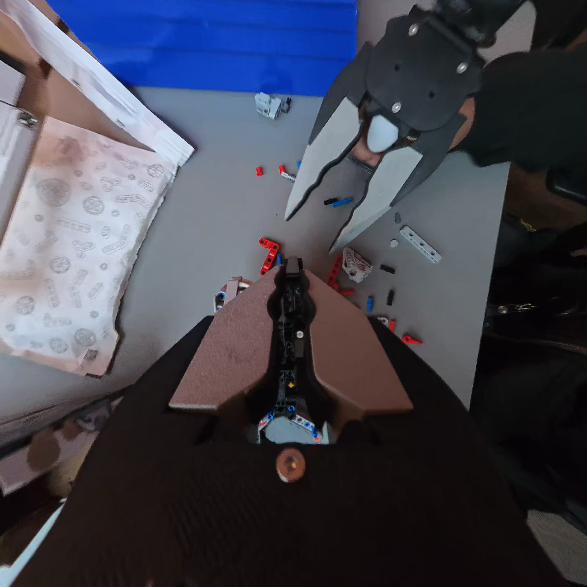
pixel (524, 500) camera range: 28 cm
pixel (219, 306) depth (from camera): 18 cm
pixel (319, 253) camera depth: 28 cm
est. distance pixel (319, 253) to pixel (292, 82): 20 cm
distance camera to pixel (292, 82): 29 cm
